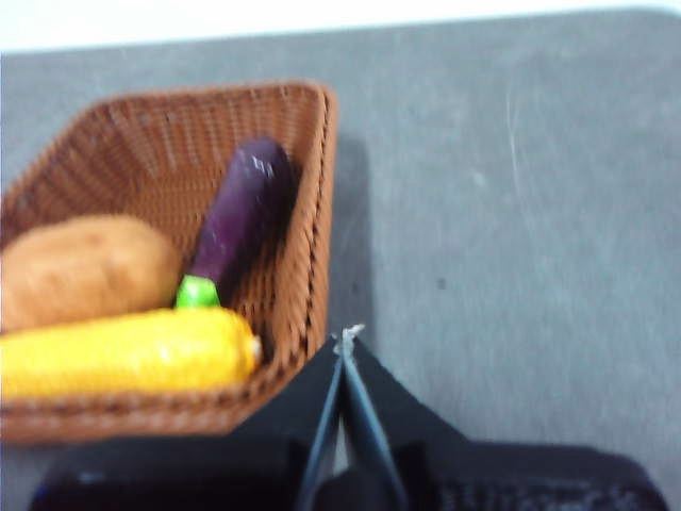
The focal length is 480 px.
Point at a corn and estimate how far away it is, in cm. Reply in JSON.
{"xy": [204, 348], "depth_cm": 20.0}
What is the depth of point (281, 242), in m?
0.311
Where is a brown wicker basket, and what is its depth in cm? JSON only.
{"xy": [145, 157], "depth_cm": 38.5}
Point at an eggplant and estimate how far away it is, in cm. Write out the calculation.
Position in the image: (251, 204)
Edge pixels: (206, 214), (264, 240)
Span in the image = sqrt((264 - 206)^2 + (240 - 214)^2) = 64 px
Physical span ≈ 3.7 cm
Depth = focal length * physical span / span in the image = 480 * 3.7 / 64 = 27.8 cm
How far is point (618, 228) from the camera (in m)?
0.313
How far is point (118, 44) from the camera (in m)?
0.689
